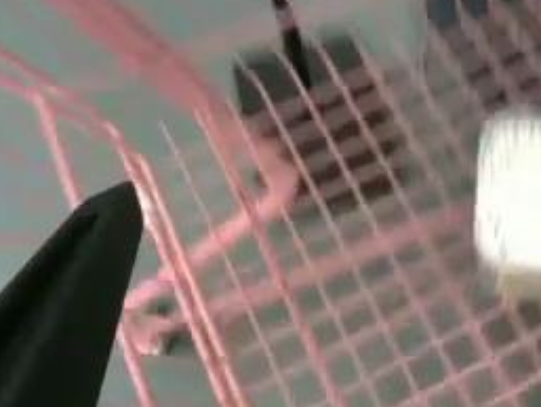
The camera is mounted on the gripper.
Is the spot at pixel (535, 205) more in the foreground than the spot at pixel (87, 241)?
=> no
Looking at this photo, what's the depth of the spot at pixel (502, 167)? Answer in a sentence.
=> I'd estimate 0.364 metres.
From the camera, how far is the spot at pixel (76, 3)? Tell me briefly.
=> About 0.405 metres.
